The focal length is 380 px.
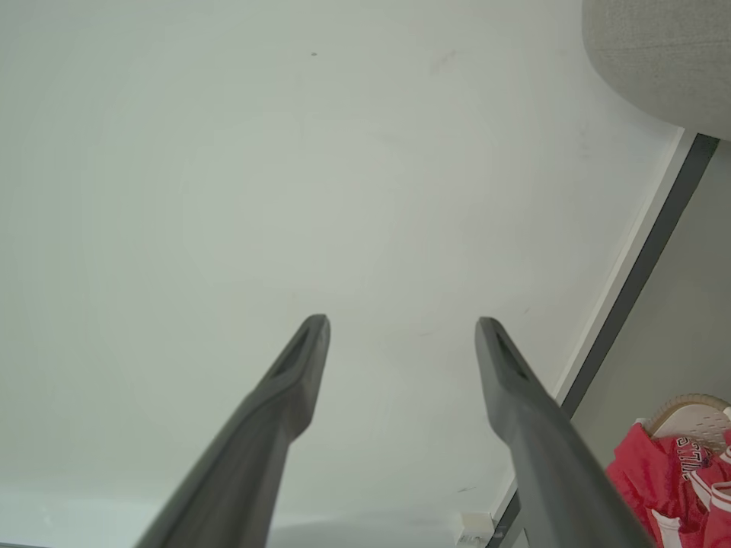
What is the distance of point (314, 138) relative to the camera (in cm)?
54.1

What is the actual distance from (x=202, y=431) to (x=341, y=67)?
2.487ft

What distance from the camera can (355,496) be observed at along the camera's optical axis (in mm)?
916

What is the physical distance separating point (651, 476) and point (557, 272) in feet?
1.098

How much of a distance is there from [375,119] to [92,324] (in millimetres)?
609

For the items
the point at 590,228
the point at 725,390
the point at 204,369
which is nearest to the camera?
the point at 725,390

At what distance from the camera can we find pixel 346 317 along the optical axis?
0.670 m

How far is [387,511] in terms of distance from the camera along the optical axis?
945mm

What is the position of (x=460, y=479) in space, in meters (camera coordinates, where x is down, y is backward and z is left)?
(0.518, -0.873, -0.235)

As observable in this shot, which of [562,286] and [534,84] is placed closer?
[534,84]

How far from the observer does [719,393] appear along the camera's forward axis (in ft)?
1.437

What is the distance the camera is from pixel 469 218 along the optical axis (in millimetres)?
578

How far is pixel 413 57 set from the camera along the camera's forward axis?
48.9 centimetres

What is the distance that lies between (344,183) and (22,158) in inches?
17.93

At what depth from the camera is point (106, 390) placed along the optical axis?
77.3cm

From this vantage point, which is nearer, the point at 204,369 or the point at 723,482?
the point at 723,482

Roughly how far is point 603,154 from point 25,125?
81.4 centimetres

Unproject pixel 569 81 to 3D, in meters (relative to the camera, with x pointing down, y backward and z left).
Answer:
(-0.261, -0.486, -0.274)

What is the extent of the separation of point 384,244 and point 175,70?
357 millimetres

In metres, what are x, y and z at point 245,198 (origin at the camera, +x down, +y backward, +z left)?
(-0.112, -0.585, 0.177)

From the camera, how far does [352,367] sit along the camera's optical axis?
722 mm

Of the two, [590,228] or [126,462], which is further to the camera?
[126,462]

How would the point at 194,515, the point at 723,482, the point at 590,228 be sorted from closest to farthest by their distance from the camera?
the point at 194,515 → the point at 723,482 → the point at 590,228
